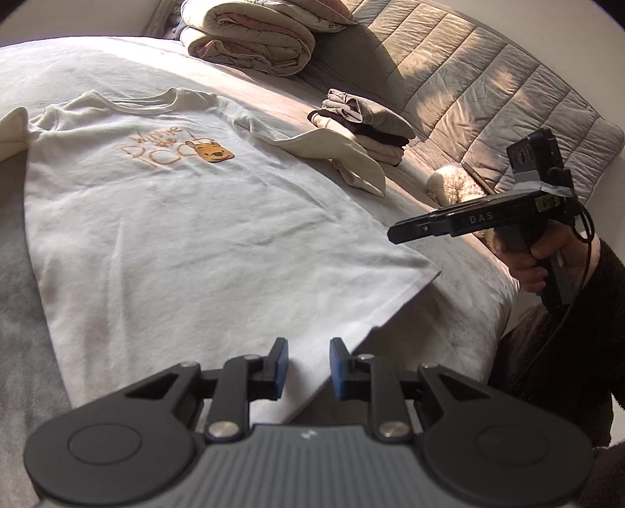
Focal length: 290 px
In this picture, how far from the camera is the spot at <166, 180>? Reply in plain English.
Approximately 24.0 cm.
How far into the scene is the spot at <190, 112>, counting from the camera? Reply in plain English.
The camera is 37.8 cm from the spot at <190, 112>.
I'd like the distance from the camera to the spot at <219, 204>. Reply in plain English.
Close to 25.2 cm.
